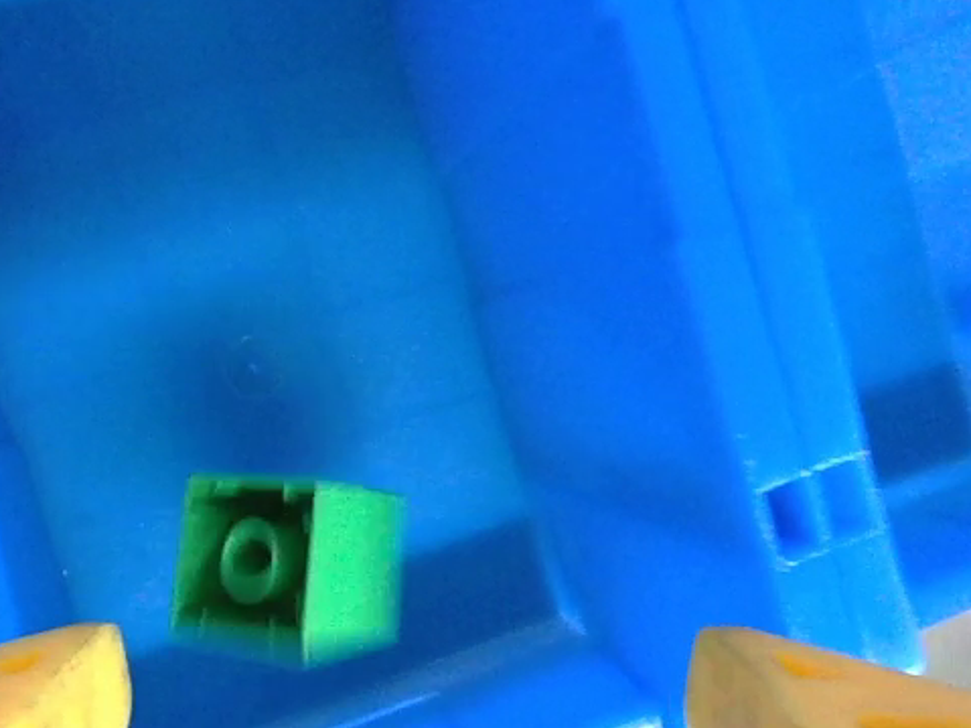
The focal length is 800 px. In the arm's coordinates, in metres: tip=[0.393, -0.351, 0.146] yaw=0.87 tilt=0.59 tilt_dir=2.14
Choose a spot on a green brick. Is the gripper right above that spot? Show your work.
Green brick: at (288, 560)
Spot straight below the gripper: (332, 522)
Gap right in the picture ~ -0.009 m
Gap up in the picture ~ -0.010 m
Picture right, in the arm's axes = (cos(yaw), sin(yaw)) = (cos(0.87), sin(0.87)) = (0.645, 0.764)
Picture up, in the arm's axes = (-sin(yaw), cos(yaw)) = (-0.764, 0.645)
Move = gap right * picture right + gap up * picture up = -0.009 * (0.645, 0.764) + (-0.010) * (-0.764, 0.645) = (0.002, -0.013) m
Goal = tip + move = (0.393, -0.351) + (0.002, -0.013) = (0.395, -0.364) m
Distance to move = sqrt(0.002**2 + (-0.013)**2) = 0.013 m
Lined up (within 0.02 m)? 0.013 < 0.02, so yes
